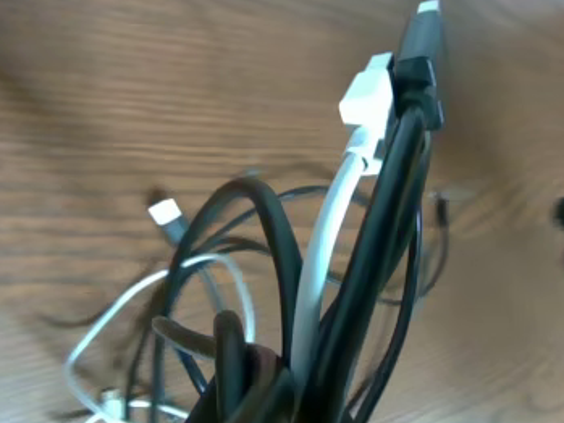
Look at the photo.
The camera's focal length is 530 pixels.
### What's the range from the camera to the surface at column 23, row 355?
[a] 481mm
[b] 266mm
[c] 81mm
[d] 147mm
b

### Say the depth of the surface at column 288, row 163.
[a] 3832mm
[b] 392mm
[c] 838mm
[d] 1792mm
b

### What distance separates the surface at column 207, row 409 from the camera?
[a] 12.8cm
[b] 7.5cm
b

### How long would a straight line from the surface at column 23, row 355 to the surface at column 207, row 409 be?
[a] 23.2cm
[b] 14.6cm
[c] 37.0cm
a

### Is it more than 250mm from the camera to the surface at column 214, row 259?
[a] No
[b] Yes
b

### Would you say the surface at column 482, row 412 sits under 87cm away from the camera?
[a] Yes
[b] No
a

